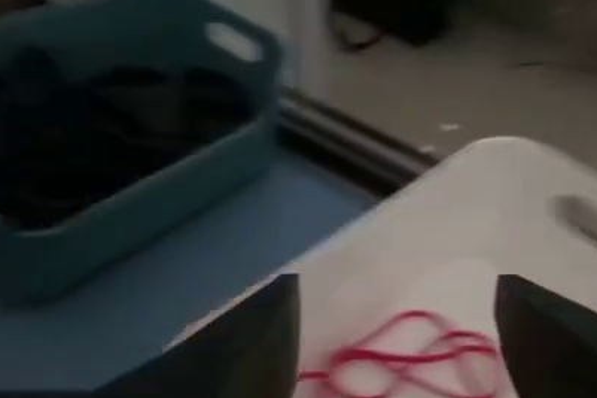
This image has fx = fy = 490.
- the white basket seen at (x=590, y=224) distance from fingertips (inches): 6
